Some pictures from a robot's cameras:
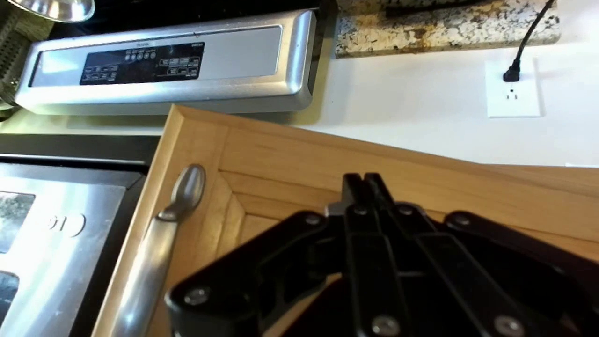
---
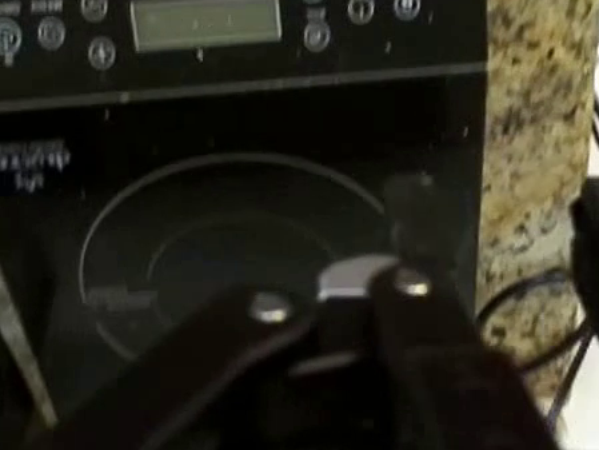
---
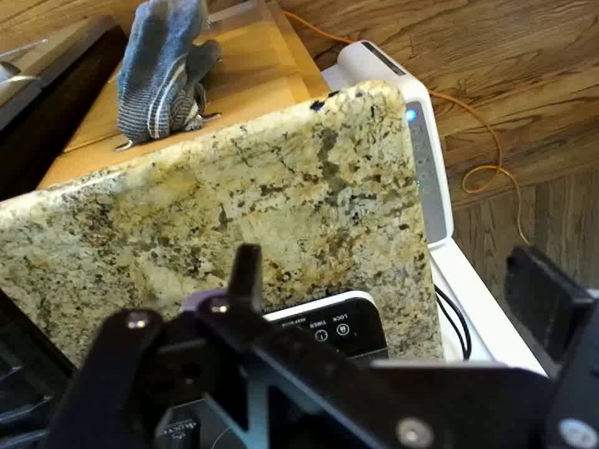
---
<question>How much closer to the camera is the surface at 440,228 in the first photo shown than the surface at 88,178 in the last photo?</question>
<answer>289 mm</answer>
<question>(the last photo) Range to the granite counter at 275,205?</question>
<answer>446 mm</answer>
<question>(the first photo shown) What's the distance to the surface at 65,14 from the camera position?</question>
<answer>821 mm</answer>
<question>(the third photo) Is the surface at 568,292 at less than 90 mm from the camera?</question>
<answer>No</answer>
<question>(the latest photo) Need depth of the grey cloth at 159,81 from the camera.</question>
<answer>556 mm</answer>
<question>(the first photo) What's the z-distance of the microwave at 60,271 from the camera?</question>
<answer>239 mm</answer>
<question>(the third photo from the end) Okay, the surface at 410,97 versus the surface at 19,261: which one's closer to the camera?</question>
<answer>The surface at 19,261</answer>
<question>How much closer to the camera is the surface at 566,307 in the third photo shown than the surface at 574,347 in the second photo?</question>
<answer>647 mm</answer>
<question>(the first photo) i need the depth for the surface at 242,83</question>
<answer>624 mm</answer>
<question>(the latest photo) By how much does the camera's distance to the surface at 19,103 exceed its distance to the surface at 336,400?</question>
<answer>531 mm</answer>
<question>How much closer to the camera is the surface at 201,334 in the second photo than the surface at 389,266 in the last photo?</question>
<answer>394 mm</answer>
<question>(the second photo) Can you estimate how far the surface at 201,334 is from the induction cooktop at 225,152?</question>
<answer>429 mm</answer>
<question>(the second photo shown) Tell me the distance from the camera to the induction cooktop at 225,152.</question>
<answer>543 mm</answer>
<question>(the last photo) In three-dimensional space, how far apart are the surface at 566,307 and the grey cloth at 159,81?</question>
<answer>532 mm</answer>
